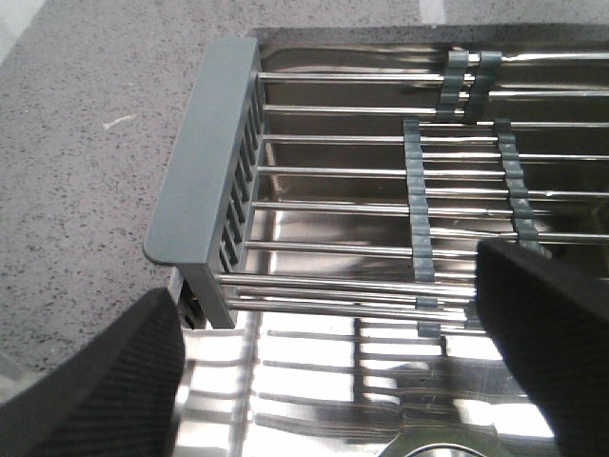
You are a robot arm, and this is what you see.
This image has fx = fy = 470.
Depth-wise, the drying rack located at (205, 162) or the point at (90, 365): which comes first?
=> The point at (90, 365) sits closer.
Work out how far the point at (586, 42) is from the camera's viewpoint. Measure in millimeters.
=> Approximately 347mm.
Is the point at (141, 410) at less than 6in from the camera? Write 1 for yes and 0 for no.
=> 1
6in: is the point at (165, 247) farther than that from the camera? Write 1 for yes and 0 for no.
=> 1
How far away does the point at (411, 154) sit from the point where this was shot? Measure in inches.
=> I'd estimate 14in.
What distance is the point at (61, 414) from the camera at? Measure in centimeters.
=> 7cm, roughly.
